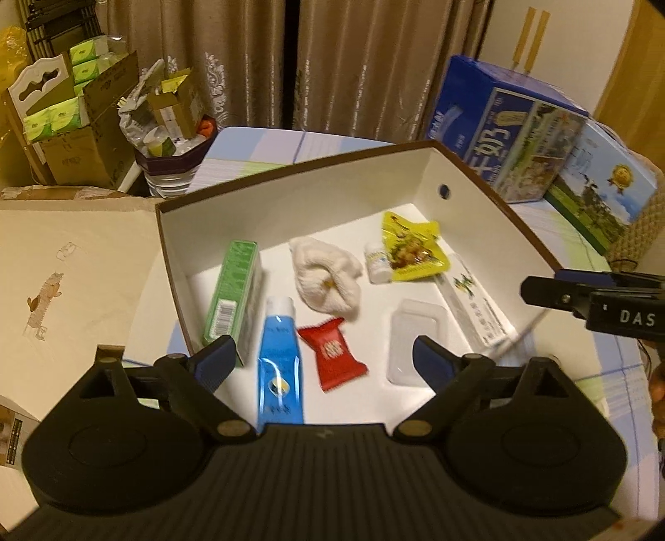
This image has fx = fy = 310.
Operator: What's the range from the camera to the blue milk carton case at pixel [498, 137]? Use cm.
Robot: Estimated at 35.4 centimeters.
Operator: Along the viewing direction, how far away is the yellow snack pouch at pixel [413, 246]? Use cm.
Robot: Maybe 38.0 centimeters.
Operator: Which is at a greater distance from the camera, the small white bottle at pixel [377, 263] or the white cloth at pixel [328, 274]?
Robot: Probably the small white bottle.
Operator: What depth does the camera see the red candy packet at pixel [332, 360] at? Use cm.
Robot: Roughly 28.4 centimeters.
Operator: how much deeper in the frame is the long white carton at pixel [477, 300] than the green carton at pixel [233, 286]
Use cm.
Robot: Just about 5.8 centimeters.
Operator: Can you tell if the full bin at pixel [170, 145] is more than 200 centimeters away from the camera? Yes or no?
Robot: no
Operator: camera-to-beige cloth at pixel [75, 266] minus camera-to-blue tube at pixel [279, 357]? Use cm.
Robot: The beige cloth at pixel [75, 266] is 35.4 centimeters farther back.
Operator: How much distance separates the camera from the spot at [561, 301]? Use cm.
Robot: Depth: 15.6 centimeters.
